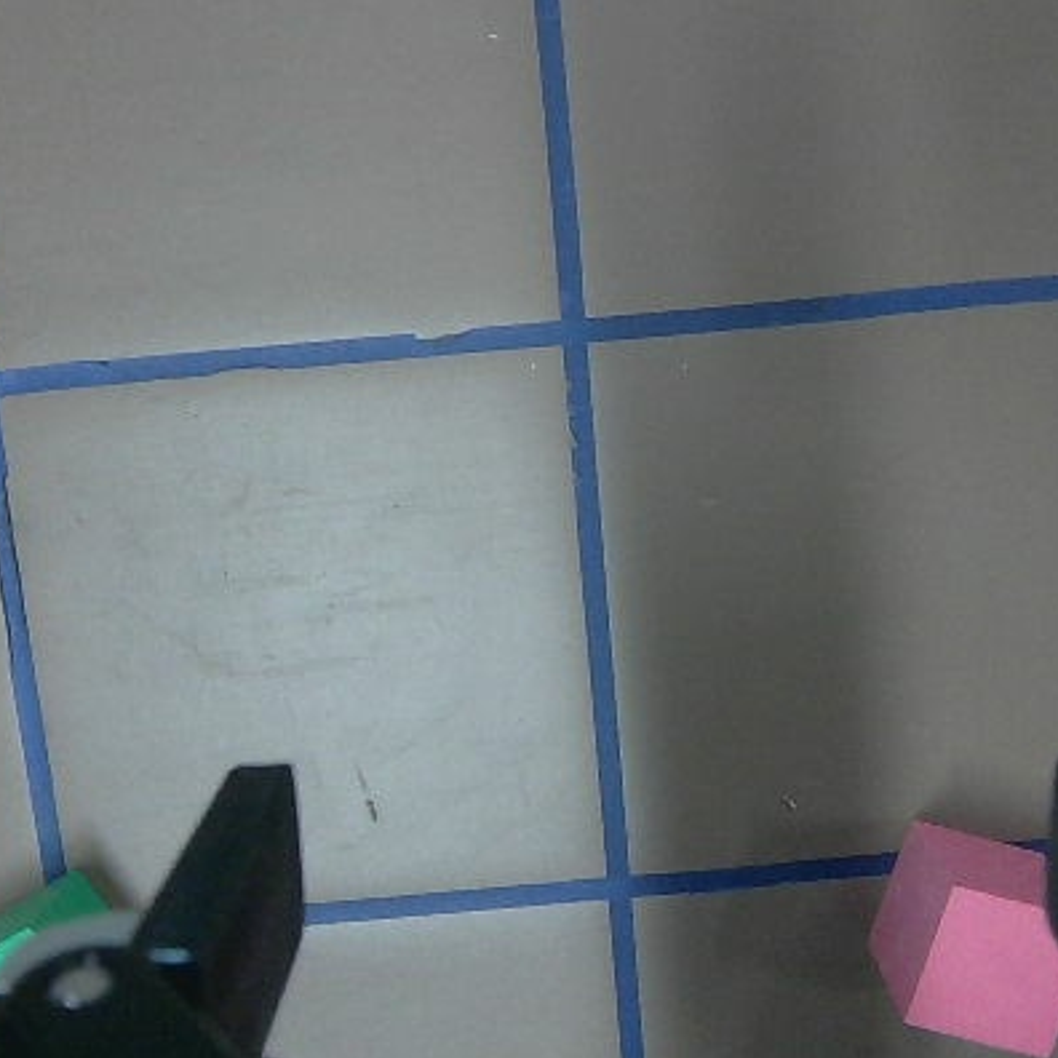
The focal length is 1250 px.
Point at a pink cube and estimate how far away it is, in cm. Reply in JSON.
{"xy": [973, 965], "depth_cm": 48.6}
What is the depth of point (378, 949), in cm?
54.7
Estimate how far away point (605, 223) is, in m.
0.500
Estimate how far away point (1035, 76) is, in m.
0.492
